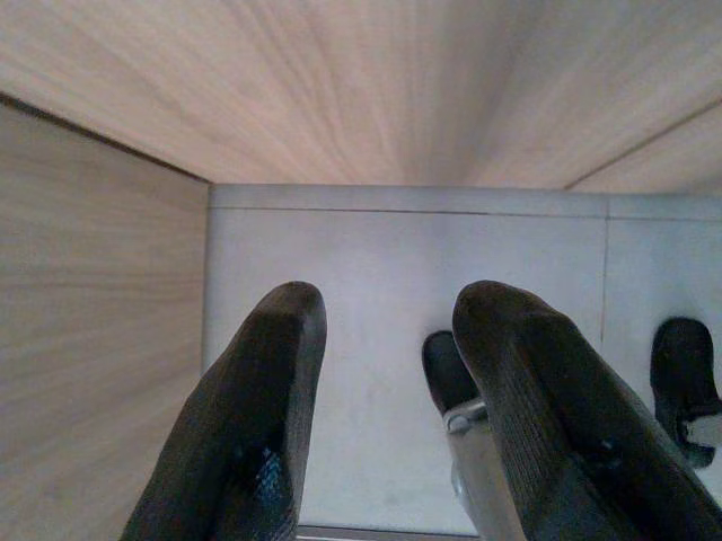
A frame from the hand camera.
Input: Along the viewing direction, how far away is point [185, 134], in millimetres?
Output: 414 millimetres
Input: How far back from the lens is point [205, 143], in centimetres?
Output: 44 centimetres
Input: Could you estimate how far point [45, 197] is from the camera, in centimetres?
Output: 38 centimetres
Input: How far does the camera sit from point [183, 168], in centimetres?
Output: 58 centimetres
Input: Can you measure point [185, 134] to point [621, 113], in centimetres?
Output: 35 centimetres
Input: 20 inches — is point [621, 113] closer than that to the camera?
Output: Yes
